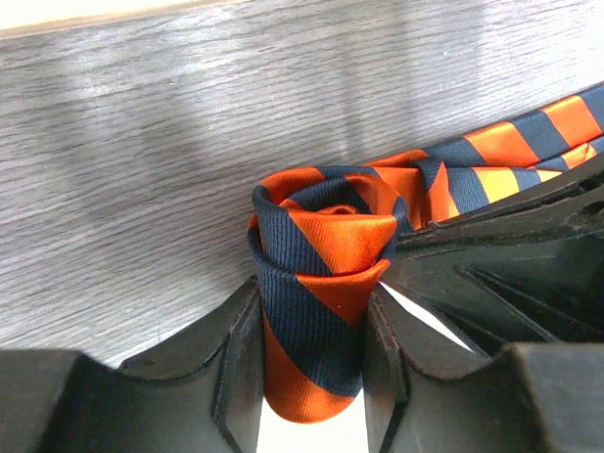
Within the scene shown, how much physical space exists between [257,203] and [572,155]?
198 mm

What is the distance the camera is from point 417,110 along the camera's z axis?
6.82 inches

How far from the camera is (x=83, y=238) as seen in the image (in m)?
0.12

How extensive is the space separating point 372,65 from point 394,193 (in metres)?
0.05

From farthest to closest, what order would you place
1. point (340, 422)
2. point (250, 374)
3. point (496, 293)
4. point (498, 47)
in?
1. point (340, 422)
2. point (498, 47)
3. point (496, 293)
4. point (250, 374)

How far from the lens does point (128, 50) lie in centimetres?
11.4

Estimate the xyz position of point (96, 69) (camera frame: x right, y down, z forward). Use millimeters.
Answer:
(-53, -41, 111)

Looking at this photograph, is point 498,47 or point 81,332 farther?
point 498,47

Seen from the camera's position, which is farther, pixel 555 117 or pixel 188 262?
pixel 555 117

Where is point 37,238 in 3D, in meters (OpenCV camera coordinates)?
(-0.071, 0.003, 0.116)

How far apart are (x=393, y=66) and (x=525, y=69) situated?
8.7cm

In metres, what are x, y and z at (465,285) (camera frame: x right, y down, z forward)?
(0.054, 0.019, 0.136)

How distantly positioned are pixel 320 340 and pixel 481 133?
13.4 cm

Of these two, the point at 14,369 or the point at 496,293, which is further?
the point at 496,293

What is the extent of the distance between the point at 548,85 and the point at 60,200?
0.751 feet

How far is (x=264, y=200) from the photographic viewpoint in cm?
11.5

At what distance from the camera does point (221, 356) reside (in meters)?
0.08

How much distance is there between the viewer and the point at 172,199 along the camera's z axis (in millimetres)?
132

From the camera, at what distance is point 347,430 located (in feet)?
0.71

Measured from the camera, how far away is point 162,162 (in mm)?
127

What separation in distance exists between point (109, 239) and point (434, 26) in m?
0.14

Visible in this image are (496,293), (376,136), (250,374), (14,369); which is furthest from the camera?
(376,136)

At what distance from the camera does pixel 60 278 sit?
0.12 metres
